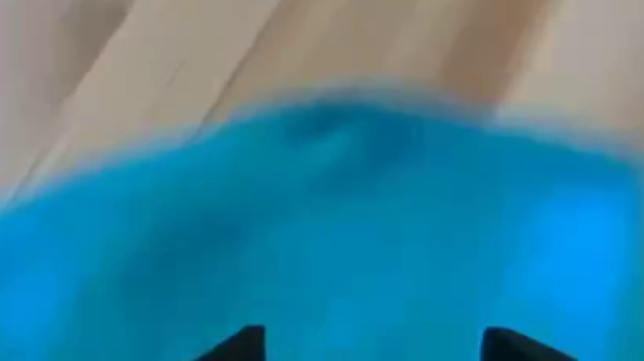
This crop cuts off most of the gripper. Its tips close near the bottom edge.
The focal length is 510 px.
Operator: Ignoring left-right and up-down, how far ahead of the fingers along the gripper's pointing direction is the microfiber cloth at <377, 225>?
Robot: 8.3 cm ahead.
